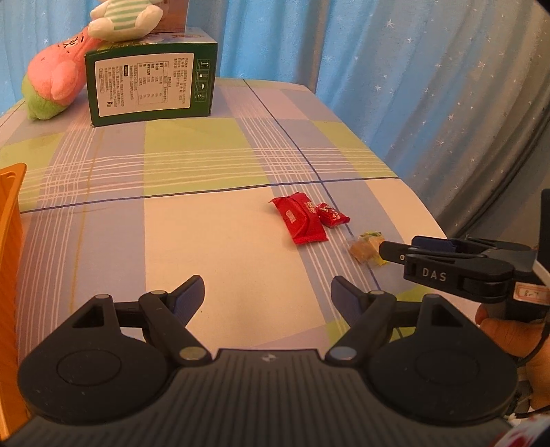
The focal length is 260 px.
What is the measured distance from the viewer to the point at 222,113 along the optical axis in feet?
1.350

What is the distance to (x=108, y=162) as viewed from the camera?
276mm

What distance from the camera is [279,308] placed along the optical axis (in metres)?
0.207

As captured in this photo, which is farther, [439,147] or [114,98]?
[439,147]

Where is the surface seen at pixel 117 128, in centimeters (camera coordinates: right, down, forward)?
(-23.2, -13.8, 32.9)

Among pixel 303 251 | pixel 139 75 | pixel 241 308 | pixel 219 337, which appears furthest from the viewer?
pixel 139 75

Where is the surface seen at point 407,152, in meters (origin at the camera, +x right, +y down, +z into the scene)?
(0.537, -0.253, 0.867)

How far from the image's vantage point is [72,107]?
0.352 metres

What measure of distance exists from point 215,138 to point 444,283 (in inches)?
13.00

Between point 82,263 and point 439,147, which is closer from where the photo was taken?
point 82,263

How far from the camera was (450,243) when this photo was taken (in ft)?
0.675

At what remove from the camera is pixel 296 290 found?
0.222 metres

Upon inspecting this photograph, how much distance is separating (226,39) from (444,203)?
1011 millimetres

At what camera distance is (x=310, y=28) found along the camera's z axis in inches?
20.03

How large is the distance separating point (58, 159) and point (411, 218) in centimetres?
50.8

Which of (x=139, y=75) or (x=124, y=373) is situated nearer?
(x=124, y=373)

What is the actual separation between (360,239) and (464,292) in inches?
5.87

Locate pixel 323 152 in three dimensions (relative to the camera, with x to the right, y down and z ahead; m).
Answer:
(0.085, -0.101, 0.385)

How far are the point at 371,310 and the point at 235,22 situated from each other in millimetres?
711

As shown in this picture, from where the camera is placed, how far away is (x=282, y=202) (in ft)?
0.881

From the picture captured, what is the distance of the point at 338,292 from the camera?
0.123 metres

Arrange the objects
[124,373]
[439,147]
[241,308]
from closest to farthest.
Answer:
[124,373]
[241,308]
[439,147]

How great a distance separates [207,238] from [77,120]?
34.0cm
